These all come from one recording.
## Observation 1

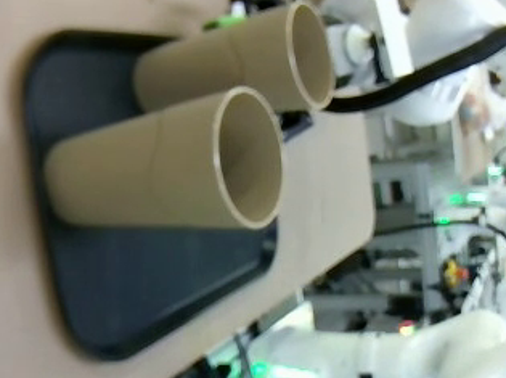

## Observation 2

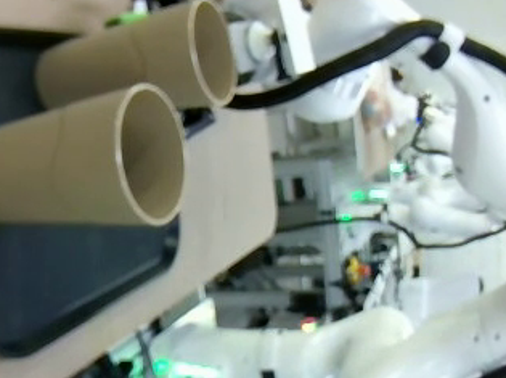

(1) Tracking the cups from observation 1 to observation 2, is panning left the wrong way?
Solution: no
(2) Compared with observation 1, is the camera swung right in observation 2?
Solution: yes
